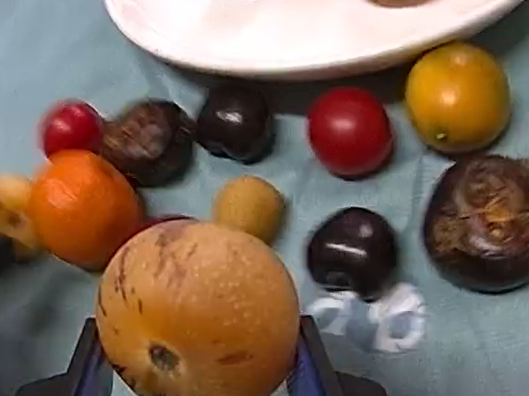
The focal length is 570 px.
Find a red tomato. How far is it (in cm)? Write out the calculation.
Position in the image: (351, 135)
Edge pixels: (334, 88), (363, 175)
Size in pixels = √((363 - 334)² + (175 - 88)²) = 92 px
Actual size ≈ 3.3 cm
Distance from the camera = focal length × actual size / size in pixels = 570 × 3.3 / 92 = 20.4 cm
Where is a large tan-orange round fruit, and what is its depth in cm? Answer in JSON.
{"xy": [198, 306], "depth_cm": 9.9}
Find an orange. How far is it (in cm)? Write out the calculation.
Position in the image: (84, 210)
Edge pixels: (44, 246), (116, 170)
Size in pixels = √((116 - 44)² + (246 - 170)²) = 105 px
Actual size ≈ 4.1 cm
Distance from the camera = focal length × actual size / size in pixels = 570 × 4.1 / 105 = 22.3 cm
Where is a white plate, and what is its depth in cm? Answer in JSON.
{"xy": [310, 27], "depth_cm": 24.4}
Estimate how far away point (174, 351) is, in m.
0.101
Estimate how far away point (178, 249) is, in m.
0.104
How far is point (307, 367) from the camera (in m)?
0.104
